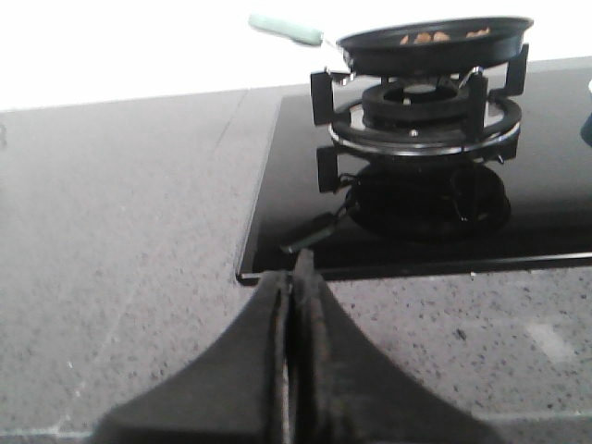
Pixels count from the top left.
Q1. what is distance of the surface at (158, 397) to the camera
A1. Seen from the camera, the surface at (158, 397) lies at a depth of 60 mm.

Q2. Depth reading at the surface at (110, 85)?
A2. The distance from the camera to the surface at (110, 85) is 723 mm.

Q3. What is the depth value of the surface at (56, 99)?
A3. The surface at (56, 99) lies at roughly 736 mm from the camera.

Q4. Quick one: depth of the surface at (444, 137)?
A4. The surface at (444, 137) appears at a camera distance of 378 mm.

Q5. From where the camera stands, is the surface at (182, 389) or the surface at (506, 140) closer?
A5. Between the surface at (182, 389) and the surface at (506, 140), the lens is nearest to the surface at (182, 389).

